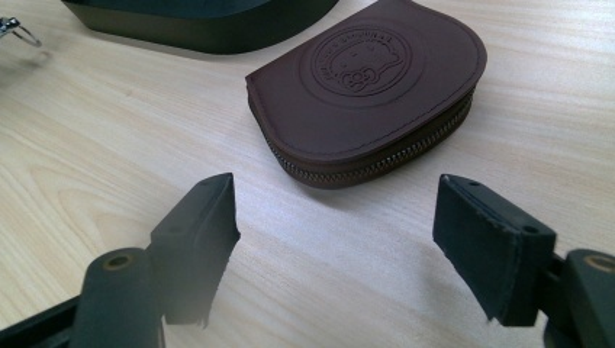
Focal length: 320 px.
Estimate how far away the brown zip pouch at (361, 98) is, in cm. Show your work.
Actual size ≈ 10.7 cm
Endpoints: (272, 150), (474, 34)
Apparent size = √((474 − 272)² + (150 − 34)²) = 233 px
Distance from the camera = focal length × actual size ÷ apparent size = 320 × 10.7 ÷ 233 = 14.7 cm
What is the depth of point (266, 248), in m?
0.145
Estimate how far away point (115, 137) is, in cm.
20.9
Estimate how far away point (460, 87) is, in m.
0.131
